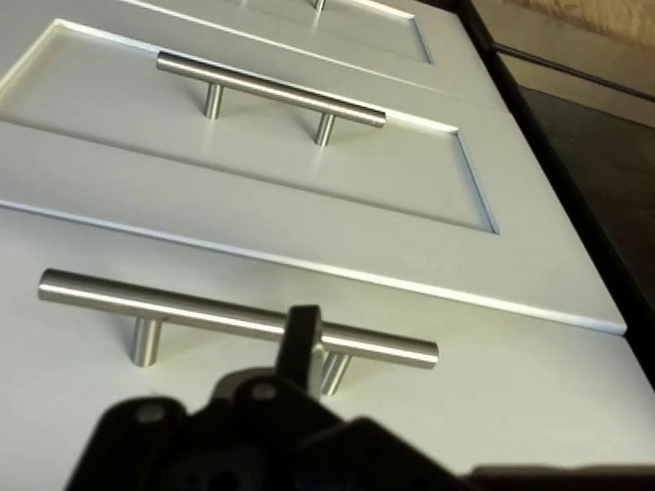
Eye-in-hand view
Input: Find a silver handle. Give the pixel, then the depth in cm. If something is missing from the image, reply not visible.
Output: (99,292), 22.4 cm
